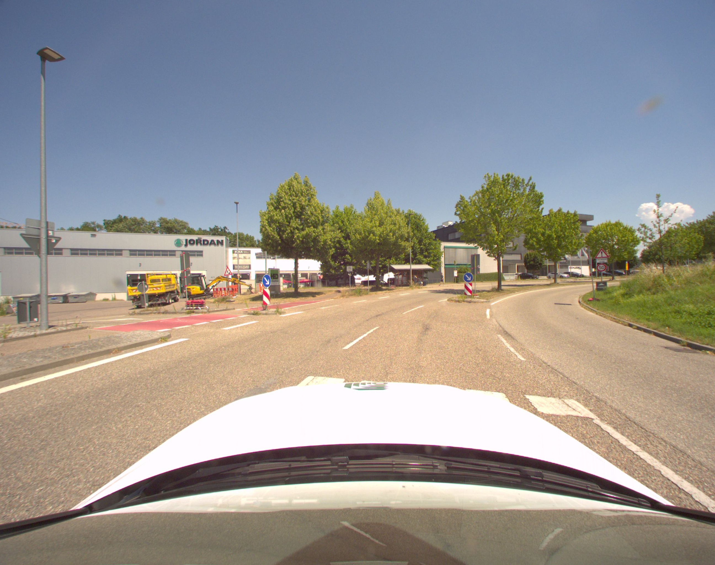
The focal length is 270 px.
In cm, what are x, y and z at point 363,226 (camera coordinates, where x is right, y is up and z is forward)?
(9, 476, 2376)

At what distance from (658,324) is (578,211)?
28.6m

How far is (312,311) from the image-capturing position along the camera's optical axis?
1261cm

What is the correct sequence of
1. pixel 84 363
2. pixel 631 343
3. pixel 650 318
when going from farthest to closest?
pixel 650 318 → pixel 631 343 → pixel 84 363

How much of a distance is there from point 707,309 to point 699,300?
1.78m

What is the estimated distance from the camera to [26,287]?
4078 cm

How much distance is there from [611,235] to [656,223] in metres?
30.4

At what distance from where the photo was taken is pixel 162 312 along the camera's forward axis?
45.6ft

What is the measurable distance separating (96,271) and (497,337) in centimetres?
5955

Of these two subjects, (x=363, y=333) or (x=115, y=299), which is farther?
(x=115, y=299)

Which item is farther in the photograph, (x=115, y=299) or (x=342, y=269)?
(x=115, y=299)

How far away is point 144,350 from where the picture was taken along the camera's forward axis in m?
5.83

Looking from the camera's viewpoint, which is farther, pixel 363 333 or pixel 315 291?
pixel 315 291

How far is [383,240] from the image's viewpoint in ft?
76.1

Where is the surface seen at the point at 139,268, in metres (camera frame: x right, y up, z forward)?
(-38.16, 2.17, 45.72)

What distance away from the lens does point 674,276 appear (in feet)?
38.8

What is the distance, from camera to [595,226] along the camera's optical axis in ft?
124

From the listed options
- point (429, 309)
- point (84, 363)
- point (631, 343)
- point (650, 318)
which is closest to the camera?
point (84, 363)

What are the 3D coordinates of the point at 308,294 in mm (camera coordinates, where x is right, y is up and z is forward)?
(-5125, -1244, 25508)

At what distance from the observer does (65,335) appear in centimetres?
753

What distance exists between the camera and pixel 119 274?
4468 cm

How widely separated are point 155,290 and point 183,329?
59.5 ft

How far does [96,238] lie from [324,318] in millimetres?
53941
